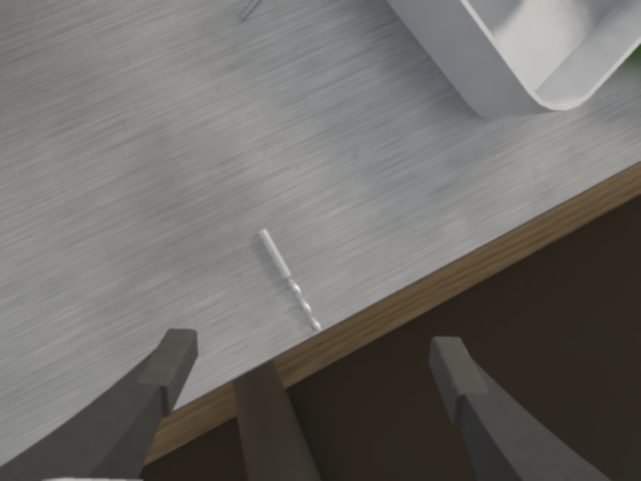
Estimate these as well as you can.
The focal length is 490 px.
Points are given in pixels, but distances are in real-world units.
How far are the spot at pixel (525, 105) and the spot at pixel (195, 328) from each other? 20 centimetres
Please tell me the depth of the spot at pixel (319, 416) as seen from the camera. 83 centimetres
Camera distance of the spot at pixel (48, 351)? 25 centimetres
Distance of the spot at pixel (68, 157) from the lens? 23 centimetres
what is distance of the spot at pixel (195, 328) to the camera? 26 centimetres
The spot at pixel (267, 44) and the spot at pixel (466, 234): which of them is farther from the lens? the spot at pixel (466, 234)
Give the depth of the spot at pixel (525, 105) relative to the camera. 24 centimetres
